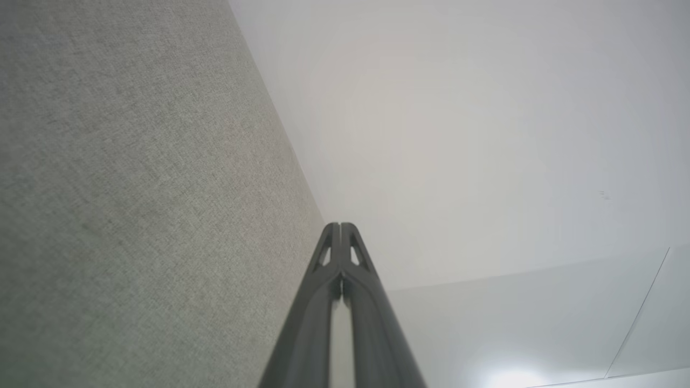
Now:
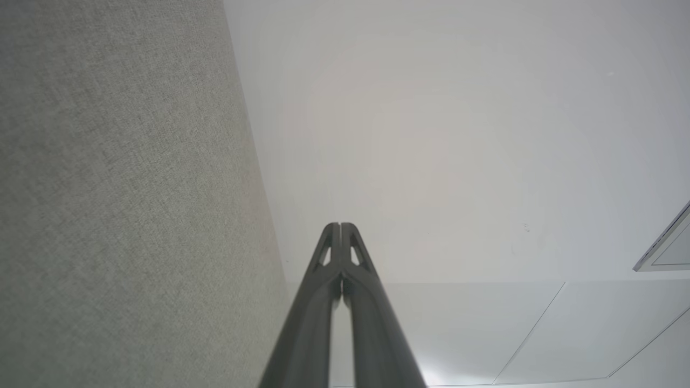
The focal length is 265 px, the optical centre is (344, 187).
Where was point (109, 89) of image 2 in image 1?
[189, 159]
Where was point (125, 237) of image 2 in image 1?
[219, 270]
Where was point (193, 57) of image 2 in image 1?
[241, 115]
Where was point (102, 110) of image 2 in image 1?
[187, 176]
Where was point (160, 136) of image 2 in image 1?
[230, 185]
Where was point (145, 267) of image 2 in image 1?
[237, 292]
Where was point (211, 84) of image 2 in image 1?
[259, 132]
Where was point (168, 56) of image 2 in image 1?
[224, 121]
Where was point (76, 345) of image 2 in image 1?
[198, 360]
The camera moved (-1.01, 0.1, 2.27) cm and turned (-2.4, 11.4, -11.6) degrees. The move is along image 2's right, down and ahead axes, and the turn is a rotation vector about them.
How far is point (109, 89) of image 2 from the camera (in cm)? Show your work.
In image 1: (189, 159)
Lens distortion: too large to triangulate
Estimated depth ≈ 14.1 cm
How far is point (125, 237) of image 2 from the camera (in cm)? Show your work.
In image 1: (219, 270)
Lens distortion: small
Corrected for the turn = (219, 270) rotated by (2.4, -11.4, 11.6) degrees = (133, 232)
Shift in x = 133 - 125 = 8 px, too small to triangulate
Estimated depth ≈ 15.2 cm
